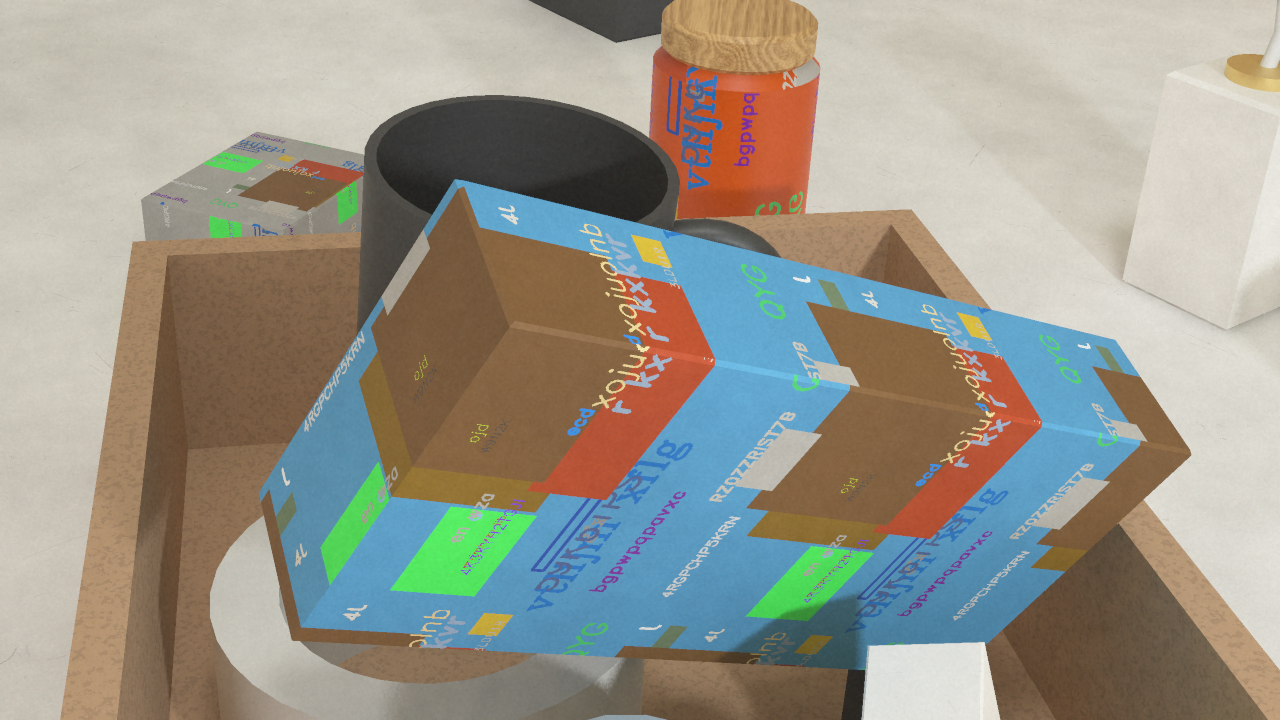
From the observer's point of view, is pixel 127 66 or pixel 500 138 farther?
pixel 127 66

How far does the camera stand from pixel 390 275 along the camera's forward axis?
40.0cm

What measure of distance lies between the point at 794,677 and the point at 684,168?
0.818ft

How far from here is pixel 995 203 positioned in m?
0.77

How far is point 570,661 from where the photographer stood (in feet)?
1.29

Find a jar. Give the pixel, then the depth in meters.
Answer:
(736, 104), 0.631 meters

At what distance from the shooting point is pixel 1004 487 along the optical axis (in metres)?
0.35

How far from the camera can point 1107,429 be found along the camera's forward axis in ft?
1.16

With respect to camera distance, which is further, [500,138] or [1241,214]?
[1241,214]

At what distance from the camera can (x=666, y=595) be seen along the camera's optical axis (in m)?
0.34

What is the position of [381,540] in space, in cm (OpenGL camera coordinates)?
(-4.6, -3.2, -29.6)

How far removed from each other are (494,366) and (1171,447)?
17.2 centimetres

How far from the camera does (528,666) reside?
15.40 inches

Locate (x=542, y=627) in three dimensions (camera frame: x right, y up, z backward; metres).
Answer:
(-0.020, -0.054, -0.336)

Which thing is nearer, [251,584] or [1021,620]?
[251,584]

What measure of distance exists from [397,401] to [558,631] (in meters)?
0.07

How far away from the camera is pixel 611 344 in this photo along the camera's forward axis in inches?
10.88

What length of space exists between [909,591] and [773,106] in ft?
0.98
